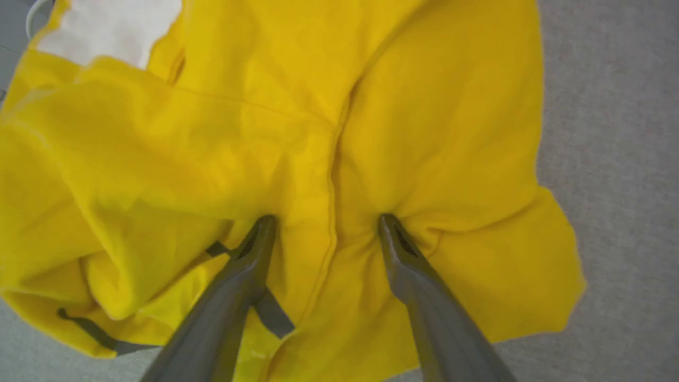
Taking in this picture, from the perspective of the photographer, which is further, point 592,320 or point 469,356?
point 592,320

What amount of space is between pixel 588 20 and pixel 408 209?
4.76 inches

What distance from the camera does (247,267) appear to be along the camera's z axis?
7.9 cm

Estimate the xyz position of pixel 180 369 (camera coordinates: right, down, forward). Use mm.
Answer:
(-33, 35, 53)

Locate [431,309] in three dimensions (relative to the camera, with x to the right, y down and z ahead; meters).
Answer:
(0.024, 0.028, 0.068)

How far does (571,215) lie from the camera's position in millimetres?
105

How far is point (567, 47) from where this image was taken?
109 millimetres

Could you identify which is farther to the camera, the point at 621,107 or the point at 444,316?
the point at 621,107

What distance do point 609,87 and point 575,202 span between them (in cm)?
5.5

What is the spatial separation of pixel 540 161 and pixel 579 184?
19 millimetres

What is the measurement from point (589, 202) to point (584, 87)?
0.165 feet

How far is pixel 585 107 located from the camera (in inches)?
4.21

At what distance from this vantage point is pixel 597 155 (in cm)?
10.6

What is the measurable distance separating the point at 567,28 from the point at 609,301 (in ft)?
0.394

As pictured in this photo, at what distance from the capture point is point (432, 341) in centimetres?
6.3

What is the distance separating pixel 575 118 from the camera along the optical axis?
0.107 m

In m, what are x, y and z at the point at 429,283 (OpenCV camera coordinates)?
(0.026, 0.023, 0.074)

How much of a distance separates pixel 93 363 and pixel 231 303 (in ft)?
0.364

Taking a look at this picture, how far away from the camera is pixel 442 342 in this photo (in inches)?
2.41

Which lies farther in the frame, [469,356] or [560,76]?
[560,76]

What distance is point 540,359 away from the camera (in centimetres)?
10.4
